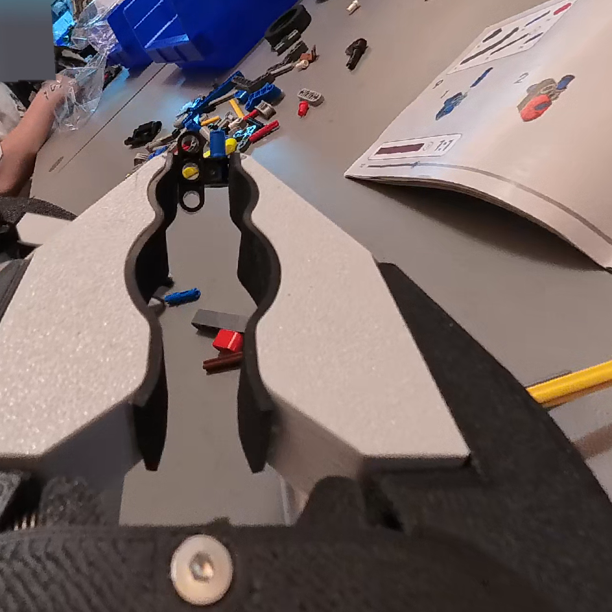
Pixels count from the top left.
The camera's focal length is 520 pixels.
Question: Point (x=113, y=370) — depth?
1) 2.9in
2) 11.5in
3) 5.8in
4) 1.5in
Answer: 1

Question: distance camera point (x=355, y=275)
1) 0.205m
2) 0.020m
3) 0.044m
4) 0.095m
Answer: 4

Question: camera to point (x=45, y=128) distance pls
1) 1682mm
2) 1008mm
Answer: 2

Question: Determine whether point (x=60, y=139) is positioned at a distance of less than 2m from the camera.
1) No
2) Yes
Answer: 2

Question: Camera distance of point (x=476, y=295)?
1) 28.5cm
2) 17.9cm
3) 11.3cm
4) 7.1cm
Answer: 2

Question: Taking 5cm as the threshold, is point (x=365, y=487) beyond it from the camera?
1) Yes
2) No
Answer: 1

